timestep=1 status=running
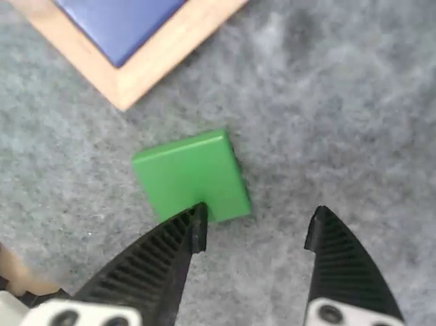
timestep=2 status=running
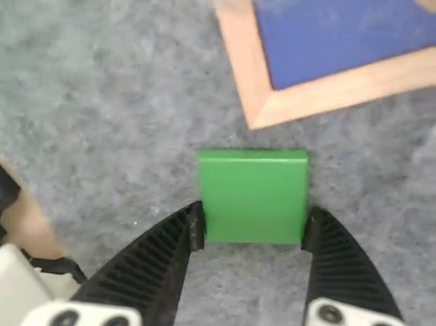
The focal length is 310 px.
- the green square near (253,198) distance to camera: 119 mm
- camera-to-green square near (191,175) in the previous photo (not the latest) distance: 116 mm
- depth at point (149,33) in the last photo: 95 mm
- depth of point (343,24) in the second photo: 90 mm
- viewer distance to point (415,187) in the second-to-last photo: 120 mm
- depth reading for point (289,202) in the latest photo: 118 mm
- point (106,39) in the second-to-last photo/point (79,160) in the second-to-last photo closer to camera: point (106,39) in the second-to-last photo
